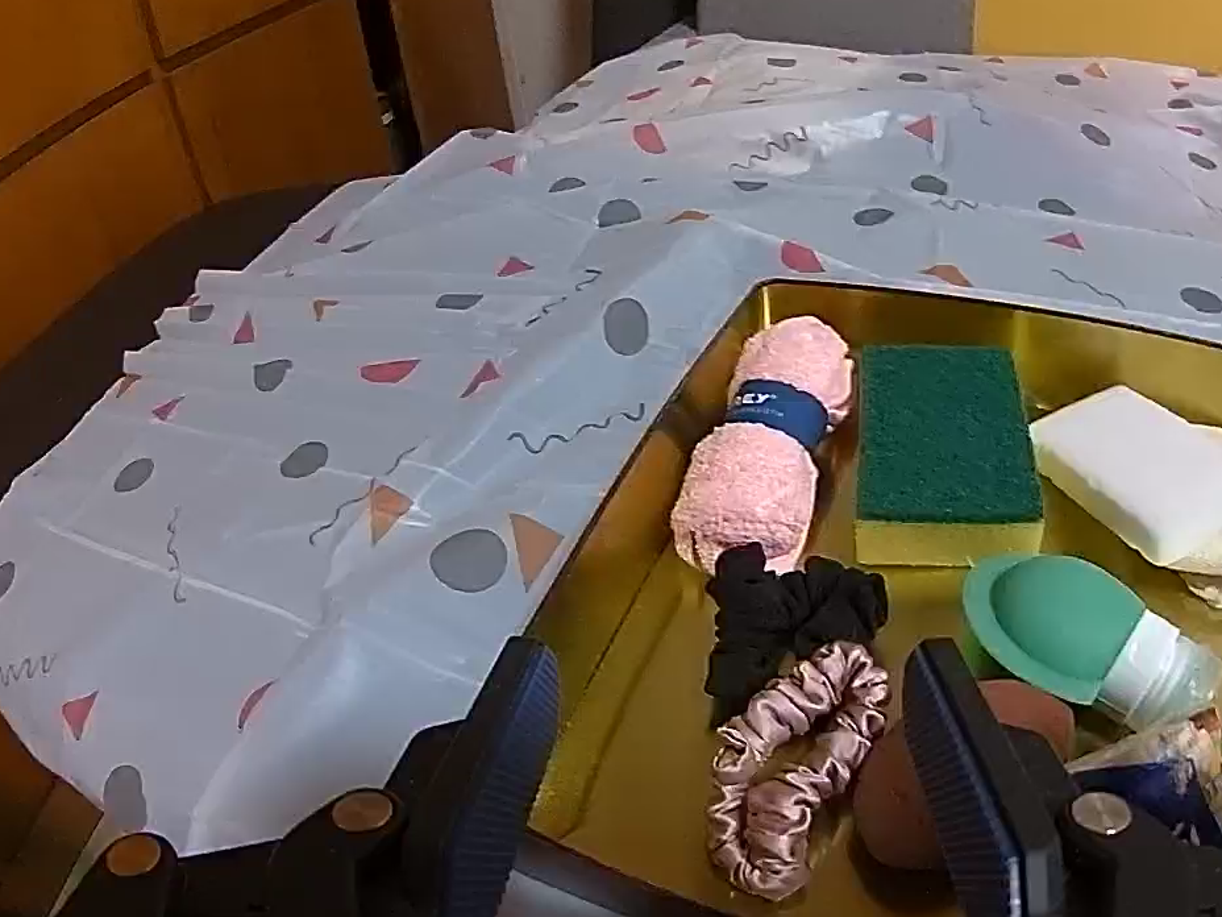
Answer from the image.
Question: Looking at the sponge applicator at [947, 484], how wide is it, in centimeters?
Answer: Looks like 6.7 centimeters.

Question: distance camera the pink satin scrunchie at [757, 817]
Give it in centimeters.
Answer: Approximately 20.7 centimeters.

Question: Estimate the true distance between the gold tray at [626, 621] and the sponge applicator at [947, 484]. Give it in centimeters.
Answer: 12.8 centimeters

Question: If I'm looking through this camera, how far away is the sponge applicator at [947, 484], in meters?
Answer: About 0.287 meters from the camera.

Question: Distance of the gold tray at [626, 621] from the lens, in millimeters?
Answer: 292 millimeters or so.

